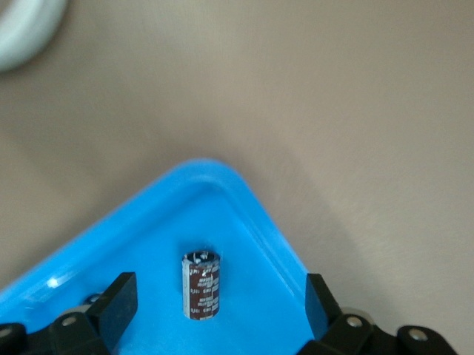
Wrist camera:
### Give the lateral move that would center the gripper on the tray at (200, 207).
Around 22 mm left.

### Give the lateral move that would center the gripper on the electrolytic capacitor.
Around 19 mm left.

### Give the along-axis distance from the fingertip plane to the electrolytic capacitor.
58 mm in the pointing direction.

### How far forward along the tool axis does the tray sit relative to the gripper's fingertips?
Around 73 mm forward.

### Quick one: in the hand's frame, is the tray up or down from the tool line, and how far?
Target offset 34 mm up.

